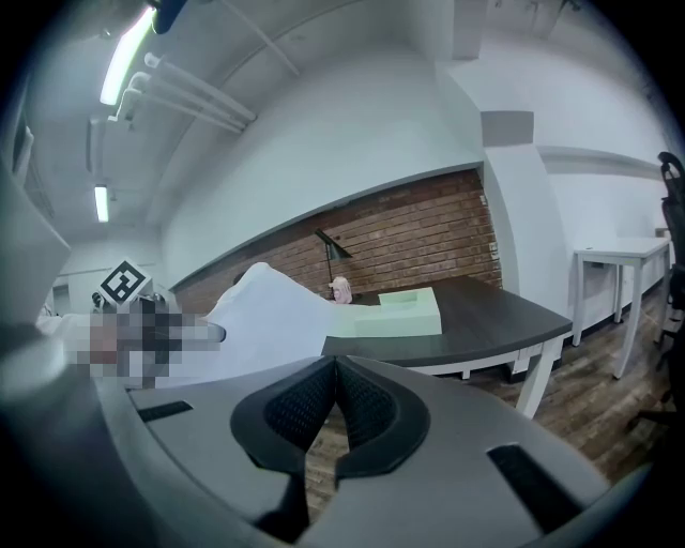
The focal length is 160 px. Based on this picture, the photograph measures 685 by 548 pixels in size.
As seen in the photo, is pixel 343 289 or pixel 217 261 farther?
pixel 217 261

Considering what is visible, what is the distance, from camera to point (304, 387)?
0.072m

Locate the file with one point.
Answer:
(396, 310)

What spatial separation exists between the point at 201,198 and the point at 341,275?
2189 millimetres

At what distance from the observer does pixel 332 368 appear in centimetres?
9.7

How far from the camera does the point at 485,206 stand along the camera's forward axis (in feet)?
2.605

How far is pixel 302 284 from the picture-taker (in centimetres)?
134.3

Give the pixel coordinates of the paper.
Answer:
(273, 315)

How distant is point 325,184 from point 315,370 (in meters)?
1.161

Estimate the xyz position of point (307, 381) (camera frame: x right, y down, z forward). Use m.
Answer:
(-0.018, 0.057, 0.075)

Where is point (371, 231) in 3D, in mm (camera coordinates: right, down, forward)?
(209, -292, 1091)

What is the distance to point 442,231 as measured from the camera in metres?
0.922

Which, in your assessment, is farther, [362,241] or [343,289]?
[362,241]

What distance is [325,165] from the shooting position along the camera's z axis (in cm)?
100.8

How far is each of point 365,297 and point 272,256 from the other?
3.125ft

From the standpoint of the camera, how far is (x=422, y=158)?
794 mm

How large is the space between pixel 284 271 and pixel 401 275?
3.232 ft

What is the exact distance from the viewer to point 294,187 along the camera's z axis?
111.5 cm

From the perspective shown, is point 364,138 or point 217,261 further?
point 217,261
